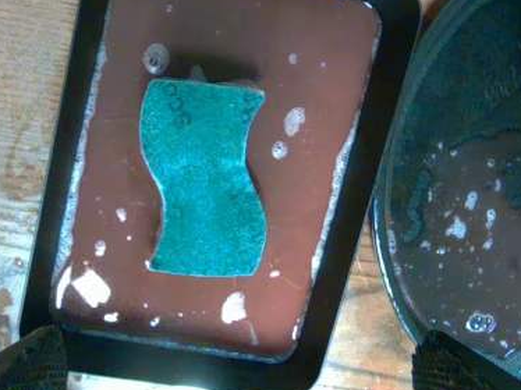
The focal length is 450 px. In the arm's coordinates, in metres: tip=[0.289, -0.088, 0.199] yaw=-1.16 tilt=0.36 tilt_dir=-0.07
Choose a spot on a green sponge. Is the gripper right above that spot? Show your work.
Green sponge: pixel (201, 180)
Going straight down, the gripper lands at: (188, 206)
Offset right in the picture ≈ 0.007 m
Offset up in the picture ≈ 0.016 m
Picture right, in the arm's axes = (cos(yaw), sin(yaw)) = (cos(-1.16), sin(-1.16)) = (0.399, -0.917)
Picture up, in the arm's axes = (-sin(yaw), cos(yaw)) = (0.917, 0.399)
Move = offset right × picture right + offset up × picture up = 0.007 × (0.399, -0.917) + 0.016 × (0.917, 0.399) = (0.017, 0.000) m
New position = tip + move = (0.289, -0.088) + (0.017, 0.000) = (0.306, -0.088) m
Distance to move = √(0.017² + 0.000²) = 0.017 m
Lined up (within 0.02 m)? 0.017 < 0.02, so yes
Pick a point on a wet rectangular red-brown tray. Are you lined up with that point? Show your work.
Wet rectangular red-brown tray: pixel (71, 206)
Going straight down, the gripper lands at: (188, 206)
Offset right in the picture ≈ -0.072 m
Offset up in the picture ≈ -0.003 m
Picture right, in the arm's axes = (cos(yaw), sin(yaw)) = (cos(-1.16), sin(-1.16)) = (0.399, -0.917)
Picture up, in the arm's axes = (-sin(yaw), cos(yaw)) = (0.917, 0.399)
Move = offset right × picture right + offset up × picture up = -0.072 × (0.399, -0.917) + (-0.003) × (0.917, 0.399) = (-0.031, 0.065) m
New position = tip + move = (0.289, -0.088) + (-0.031, 0.065) = (0.258, -0.023) m
Distance to move = √((-0.031)² + 0.065²) = 0.072 m
Lined up (within 0.02 m)? 0.072 ≥ 0.02, so no
